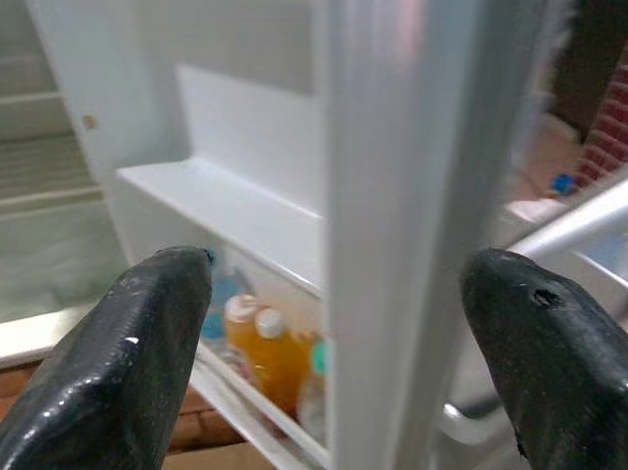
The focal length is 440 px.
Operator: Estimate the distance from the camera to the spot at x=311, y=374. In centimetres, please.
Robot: 46.5
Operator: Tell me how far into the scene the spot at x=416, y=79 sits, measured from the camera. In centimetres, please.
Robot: 20.4
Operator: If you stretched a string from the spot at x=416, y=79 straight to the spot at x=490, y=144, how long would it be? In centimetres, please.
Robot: 5.6
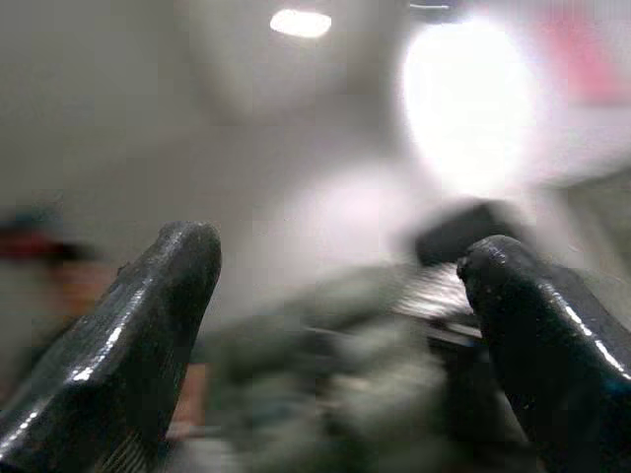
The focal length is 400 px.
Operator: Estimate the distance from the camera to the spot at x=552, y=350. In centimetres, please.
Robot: 6.7
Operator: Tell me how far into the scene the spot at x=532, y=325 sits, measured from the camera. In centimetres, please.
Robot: 7.2
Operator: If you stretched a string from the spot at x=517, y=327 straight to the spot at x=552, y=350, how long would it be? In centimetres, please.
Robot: 1.0
